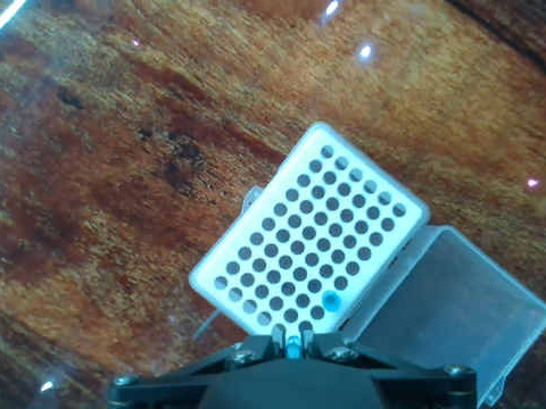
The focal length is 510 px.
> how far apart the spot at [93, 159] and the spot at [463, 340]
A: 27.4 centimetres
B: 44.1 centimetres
A: 27.4 centimetres
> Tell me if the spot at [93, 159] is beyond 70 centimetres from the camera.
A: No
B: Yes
A: No
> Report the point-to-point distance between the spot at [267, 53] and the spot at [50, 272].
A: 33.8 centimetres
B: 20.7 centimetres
B: 20.7 centimetres
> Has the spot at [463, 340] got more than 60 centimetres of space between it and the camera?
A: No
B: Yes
A: No
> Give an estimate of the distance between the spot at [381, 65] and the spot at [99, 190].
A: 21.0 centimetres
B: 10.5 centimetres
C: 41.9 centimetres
A: 21.0 centimetres
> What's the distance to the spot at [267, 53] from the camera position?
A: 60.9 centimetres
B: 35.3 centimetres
B: 35.3 centimetres
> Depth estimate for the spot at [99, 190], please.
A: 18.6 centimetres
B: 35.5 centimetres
B: 35.5 centimetres
